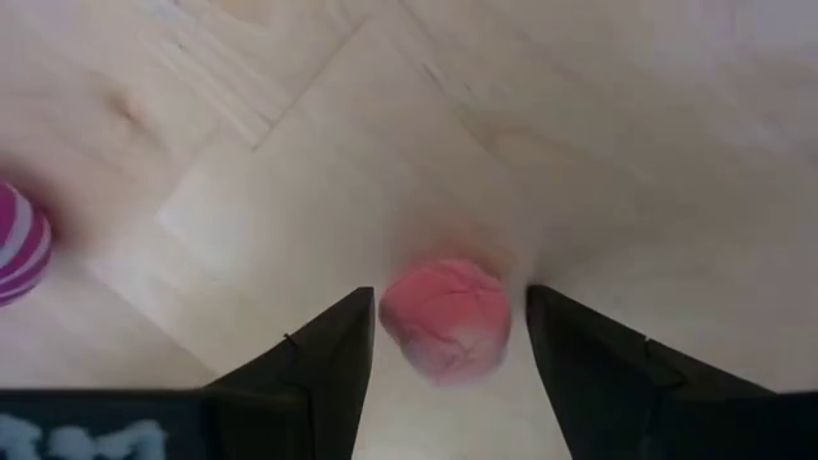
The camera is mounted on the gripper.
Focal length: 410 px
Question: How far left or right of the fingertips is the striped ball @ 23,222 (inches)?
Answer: 4.9 in left

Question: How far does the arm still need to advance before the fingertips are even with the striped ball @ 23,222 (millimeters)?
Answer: about 19 mm

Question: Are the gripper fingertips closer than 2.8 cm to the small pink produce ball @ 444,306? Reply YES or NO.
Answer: YES

